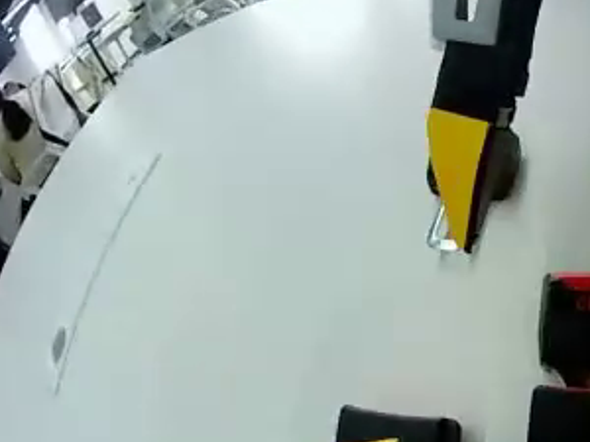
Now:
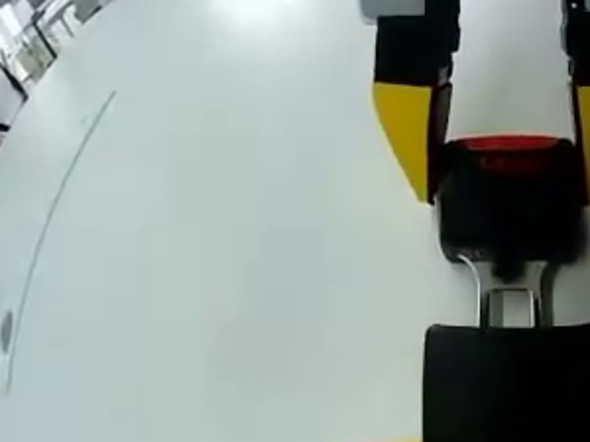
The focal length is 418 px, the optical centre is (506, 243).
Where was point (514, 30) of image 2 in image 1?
hidden
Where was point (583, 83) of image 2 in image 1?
moved
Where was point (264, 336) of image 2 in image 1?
[256, 385]
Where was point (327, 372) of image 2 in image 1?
[293, 416]
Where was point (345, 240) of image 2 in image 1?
[315, 324]
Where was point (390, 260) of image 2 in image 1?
[343, 343]
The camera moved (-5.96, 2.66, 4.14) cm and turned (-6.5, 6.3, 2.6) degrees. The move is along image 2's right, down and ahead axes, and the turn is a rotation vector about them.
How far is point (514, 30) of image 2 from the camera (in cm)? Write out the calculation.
Same point in image 1: hidden, so can't triangulate
Estimated depth ≈ 21.0 cm
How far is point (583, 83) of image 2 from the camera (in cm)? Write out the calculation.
Same point in image 1: it moved, so can't triangulate
Estimated depth ≈ 12.3 cm
